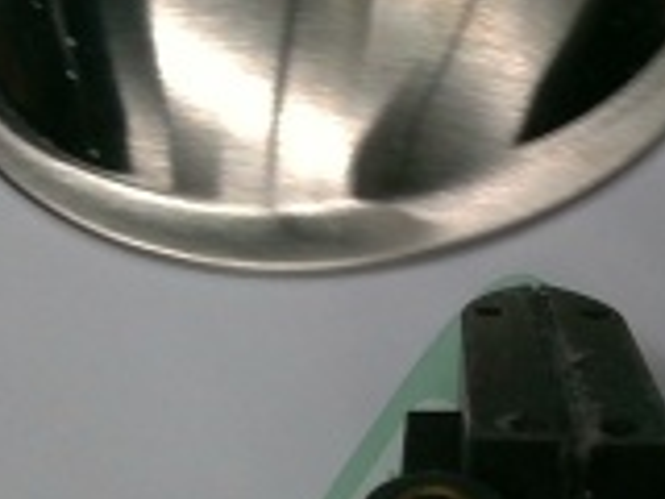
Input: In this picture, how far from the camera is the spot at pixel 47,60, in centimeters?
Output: 16.2 centimeters
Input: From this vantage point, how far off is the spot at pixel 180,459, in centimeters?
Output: 12.4 centimeters
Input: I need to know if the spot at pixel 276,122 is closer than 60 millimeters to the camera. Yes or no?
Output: no
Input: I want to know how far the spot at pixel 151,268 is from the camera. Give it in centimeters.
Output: 14.0 centimeters
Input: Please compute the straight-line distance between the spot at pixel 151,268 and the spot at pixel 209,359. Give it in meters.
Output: 0.019 meters
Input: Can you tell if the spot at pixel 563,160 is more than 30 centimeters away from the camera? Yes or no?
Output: no
